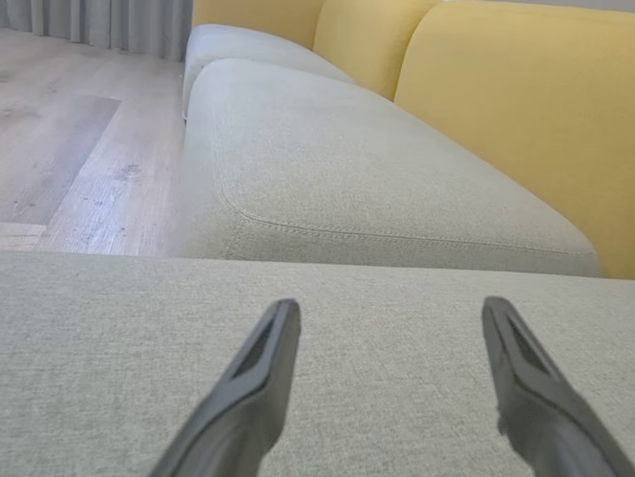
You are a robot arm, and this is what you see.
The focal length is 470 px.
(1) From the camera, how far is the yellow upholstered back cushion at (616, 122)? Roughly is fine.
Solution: About 68 centimeters.
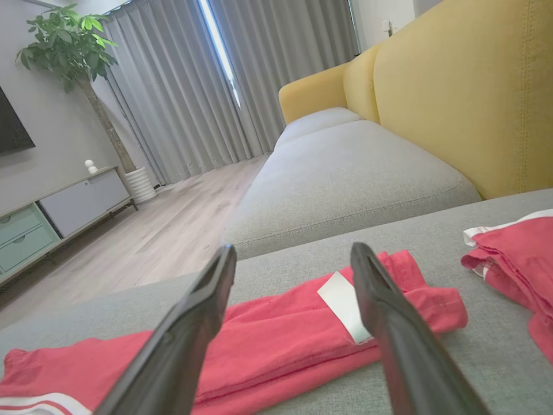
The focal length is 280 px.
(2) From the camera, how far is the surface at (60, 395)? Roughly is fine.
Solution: About 24 centimeters.
